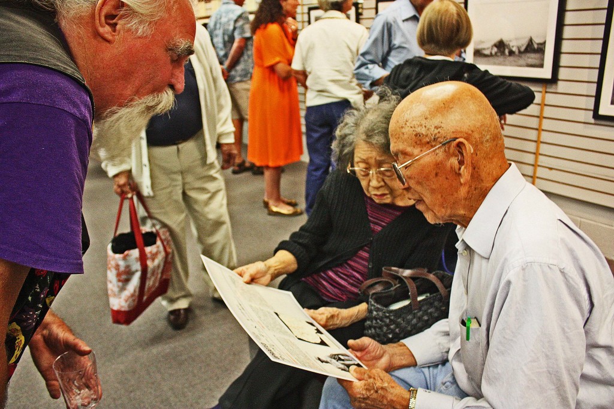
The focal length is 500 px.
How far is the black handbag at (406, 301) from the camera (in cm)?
164.5
